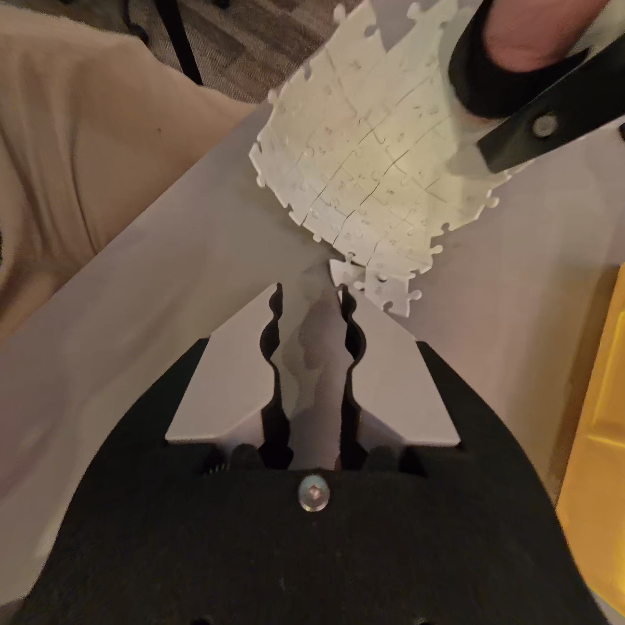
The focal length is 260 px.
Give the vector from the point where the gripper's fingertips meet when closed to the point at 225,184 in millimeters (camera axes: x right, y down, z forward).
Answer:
(-63, -77, 36)

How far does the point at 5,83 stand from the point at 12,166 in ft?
0.213

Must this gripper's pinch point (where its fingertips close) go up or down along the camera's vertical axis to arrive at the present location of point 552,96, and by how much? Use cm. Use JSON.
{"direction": "up", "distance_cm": 4.3}

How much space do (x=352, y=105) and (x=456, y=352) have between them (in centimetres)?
16.0

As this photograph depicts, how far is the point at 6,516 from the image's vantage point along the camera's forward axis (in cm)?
14.0

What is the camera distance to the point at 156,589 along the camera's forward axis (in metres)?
0.039

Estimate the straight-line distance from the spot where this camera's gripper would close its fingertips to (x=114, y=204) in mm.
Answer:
193

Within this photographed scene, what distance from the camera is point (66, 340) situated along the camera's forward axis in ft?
0.526

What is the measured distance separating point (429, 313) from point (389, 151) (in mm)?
105

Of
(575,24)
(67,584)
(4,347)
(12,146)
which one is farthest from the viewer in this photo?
(12,146)

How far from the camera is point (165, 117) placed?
0.222 m

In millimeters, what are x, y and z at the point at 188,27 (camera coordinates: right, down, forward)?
(-512, -1177, 1083)

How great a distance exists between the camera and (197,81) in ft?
1.673

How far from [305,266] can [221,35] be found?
1.484 m

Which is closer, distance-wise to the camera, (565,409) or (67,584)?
(67,584)

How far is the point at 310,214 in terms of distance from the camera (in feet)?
0.555

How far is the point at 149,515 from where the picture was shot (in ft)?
0.152

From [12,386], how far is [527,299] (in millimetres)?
329

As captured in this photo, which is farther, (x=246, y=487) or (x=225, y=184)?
(x=225, y=184)

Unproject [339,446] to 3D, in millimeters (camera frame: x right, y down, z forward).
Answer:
(16, 80, 156)

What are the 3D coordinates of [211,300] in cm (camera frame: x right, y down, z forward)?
(-6.6, -0.8, 17.0)

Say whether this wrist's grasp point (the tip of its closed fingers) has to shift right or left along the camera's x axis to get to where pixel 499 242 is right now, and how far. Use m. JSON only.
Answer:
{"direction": "right", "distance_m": 0.134}

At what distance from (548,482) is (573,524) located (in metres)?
0.033

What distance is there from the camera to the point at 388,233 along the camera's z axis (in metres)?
0.178

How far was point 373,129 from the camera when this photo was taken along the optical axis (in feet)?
0.504

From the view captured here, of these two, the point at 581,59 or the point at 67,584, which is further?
the point at 581,59

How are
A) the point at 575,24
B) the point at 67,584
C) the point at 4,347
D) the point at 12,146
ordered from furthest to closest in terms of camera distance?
the point at 12,146 → the point at 4,347 → the point at 575,24 → the point at 67,584
